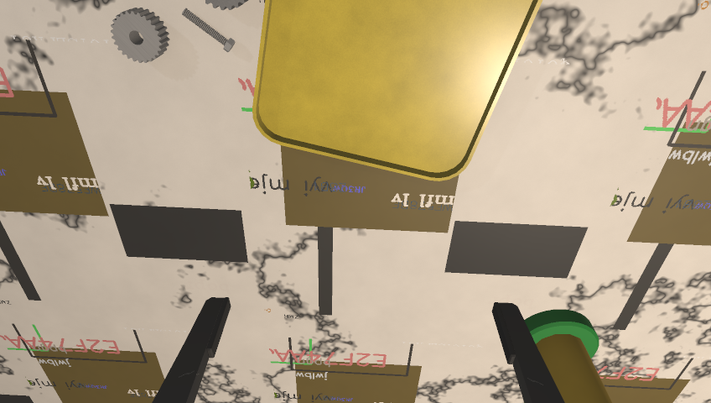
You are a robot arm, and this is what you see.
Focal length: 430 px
1. Sideways move to line up with the gear at (132, 37), please. In m, please. No need to be exact. Leave out the unit. Positive means left.
0.17
2. left/right distance from the fingertips to the tray at (386, 78)
In m, please. No need to be exact. Leave out the unit. Use signs: + is left.
-0.02
3. If I wanted my jaws lined up with the bolt at (210, 30), how far would I slide sideways (m)? No need to be exact. Leave out the unit. Count left as positive.
0.11
4. Fingertips: closer than 0.2 m to the surface at (399, 211)? Write 1 for yes and 0 for no.
0
5. How far apart sideways are the gripper tips and the surface at (2, 50), and in what direction (m)? No need to be exact. Leave out the unit. Use signs: + is left.
0.28
